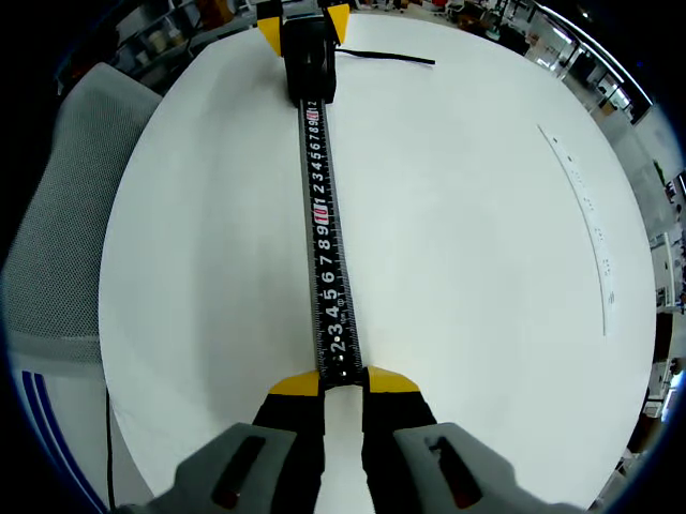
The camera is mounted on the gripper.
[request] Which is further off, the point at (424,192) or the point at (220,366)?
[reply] That's the point at (424,192).
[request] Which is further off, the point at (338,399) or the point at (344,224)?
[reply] That's the point at (344,224).
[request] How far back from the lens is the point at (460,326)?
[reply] Approximately 13.0 centimeters.
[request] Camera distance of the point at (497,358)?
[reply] Close to 12.4 centimeters.
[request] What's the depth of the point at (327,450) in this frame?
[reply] It's about 11.1 centimeters away.
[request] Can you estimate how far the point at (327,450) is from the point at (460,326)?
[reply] About 12.0 centimeters, straight-line.
